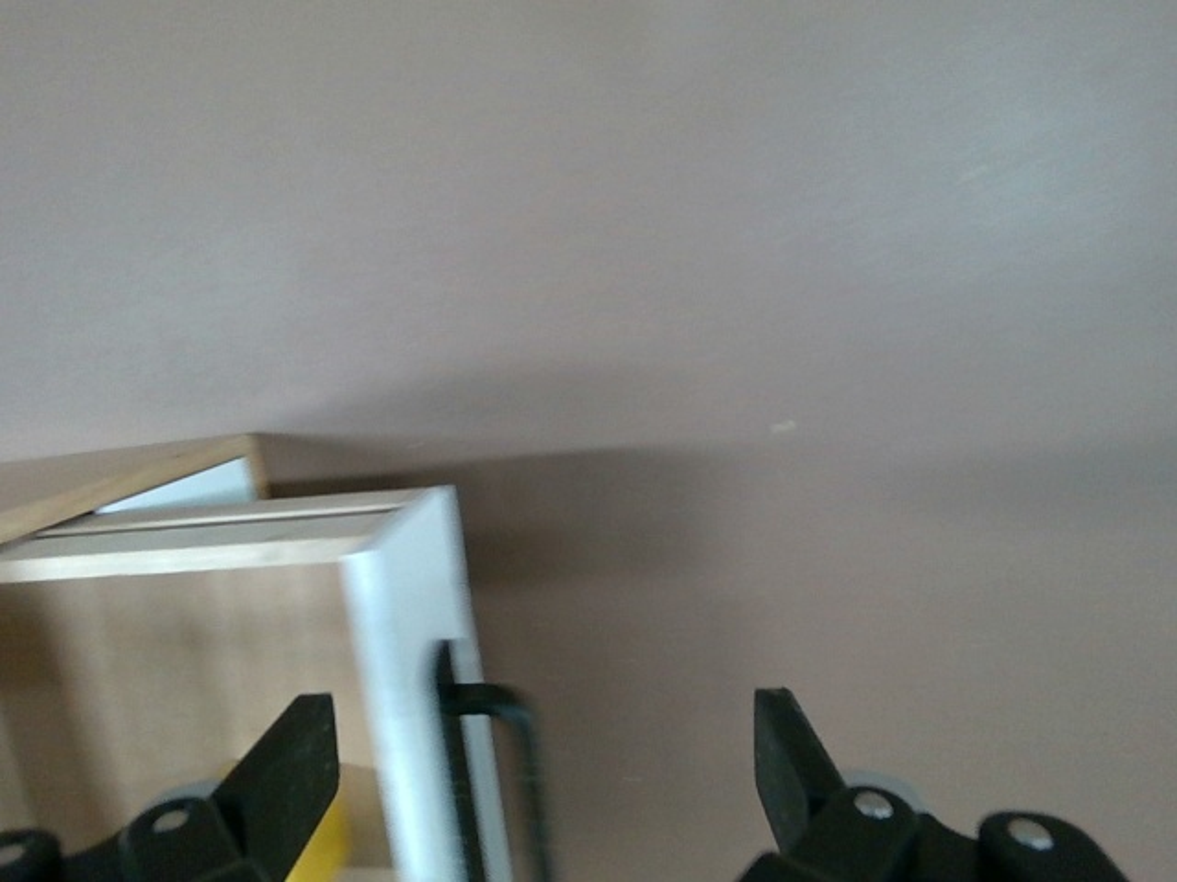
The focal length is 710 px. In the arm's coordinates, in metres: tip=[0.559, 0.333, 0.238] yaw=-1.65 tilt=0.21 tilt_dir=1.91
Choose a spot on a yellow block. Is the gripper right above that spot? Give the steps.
Yellow block: pixel (328, 851)
Where the gripper would land: (651, 465)
Offset right in the picture ≈ -0.132 m
Offset up in the picture ≈ -0.153 m
Picture right, in the arm's axes = (cos(yaw), sin(yaw)) = (cos(-1.65), sin(-1.65)) = (-0.079, -0.997)
Picture up, in the arm's axes = (-sin(yaw), cos(yaw)) = (0.997, -0.079)
Move = offset right × picture right + offset up × picture up = -0.132 × (-0.079, -0.997) + (-0.153) × (0.997, -0.079) = (-0.142, 0.144) m
Target = tip + move = (0.559, 0.333) + (-0.142, 0.144) = (0.417, 0.477) m
Distance to move = √((-0.142)² + 0.144²) = 0.202 m
Lined up (within 0.02 m)? 0.202 ≥ 0.02, so no
